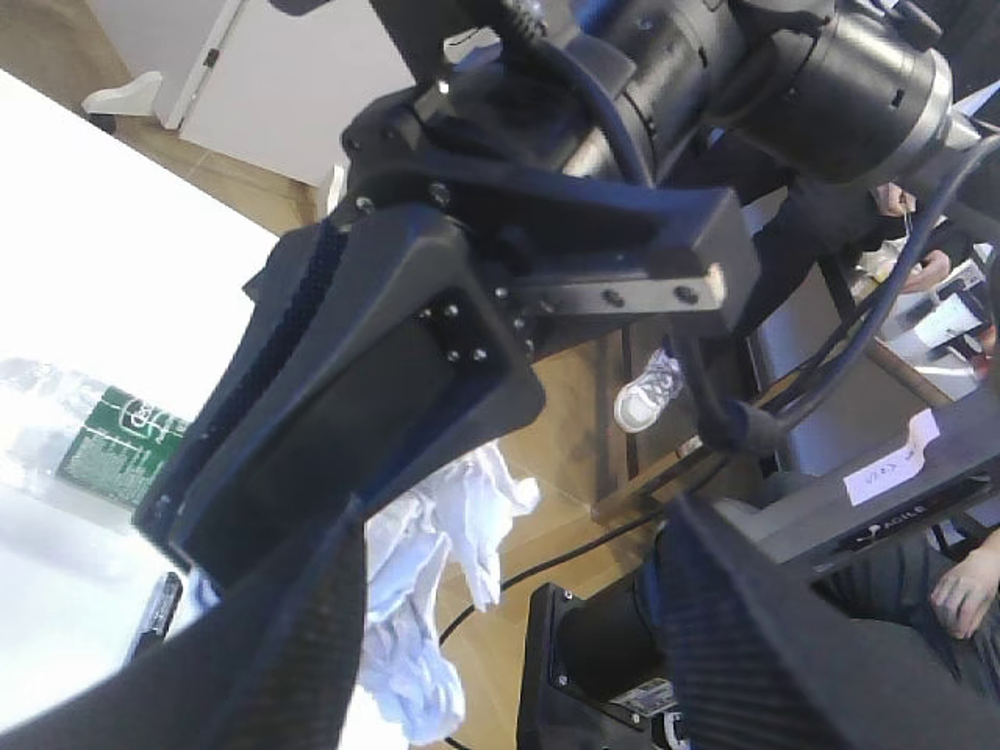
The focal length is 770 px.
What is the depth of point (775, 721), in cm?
7.4
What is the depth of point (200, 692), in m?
0.070
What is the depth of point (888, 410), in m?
1.719
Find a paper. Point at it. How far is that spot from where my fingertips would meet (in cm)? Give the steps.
Where the fingertips would meet: at (515, 551), depth ≈ 12.0 cm
Paper: at (886, 472), depth ≈ 42.7 cm
Ahead = object depth - fingertip depth = 42.7 - 12.0 = 30.7 cm
Right of the fingertips ≈ 21.0 cm
Down from the fingertips ≈ 3.6 cm
Distance = √(ahead² + right² + down²) = √(30.7² + 21.0² + 3.6²) = 37.4 cm
